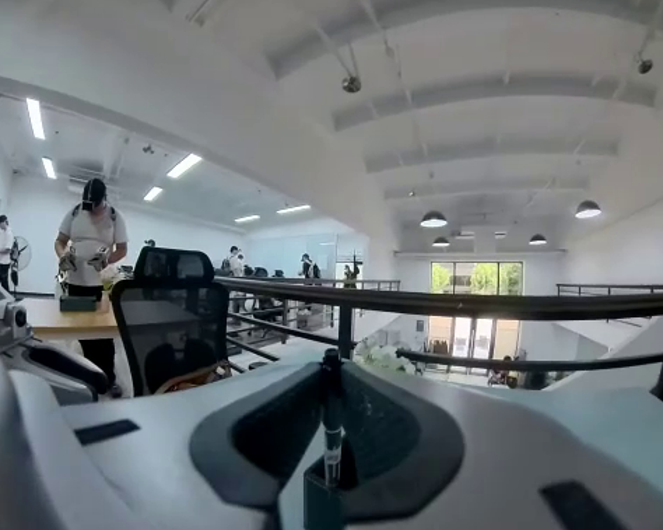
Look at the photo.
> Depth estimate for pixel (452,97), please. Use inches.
92.1 inches
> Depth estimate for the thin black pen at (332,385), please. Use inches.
4.0 inches
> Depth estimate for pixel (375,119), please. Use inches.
117.4 inches
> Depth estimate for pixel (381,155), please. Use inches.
167.5 inches
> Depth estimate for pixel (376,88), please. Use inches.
99.0 inches
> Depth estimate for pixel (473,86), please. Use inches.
83.7 inches
